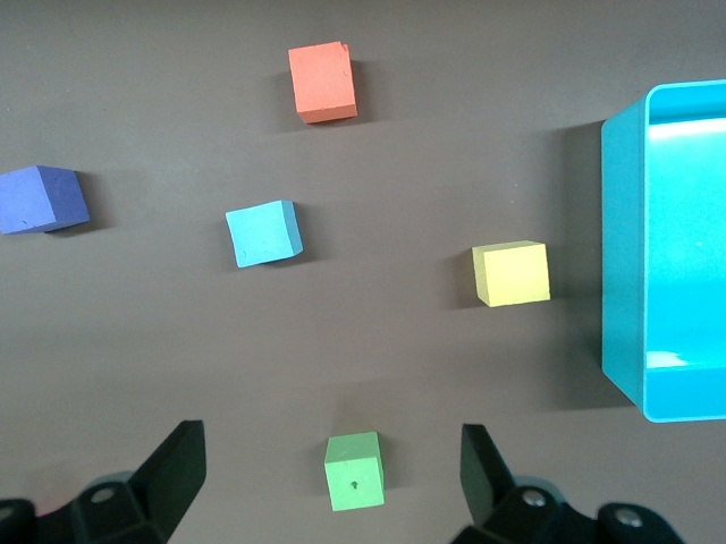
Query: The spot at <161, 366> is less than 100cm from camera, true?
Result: Yes.
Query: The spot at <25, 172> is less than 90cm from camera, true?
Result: Yes.
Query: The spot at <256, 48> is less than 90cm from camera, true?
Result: Yes.
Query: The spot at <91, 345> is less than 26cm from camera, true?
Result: No.
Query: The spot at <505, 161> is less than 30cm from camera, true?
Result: No.
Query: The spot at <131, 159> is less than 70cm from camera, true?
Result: Yes.
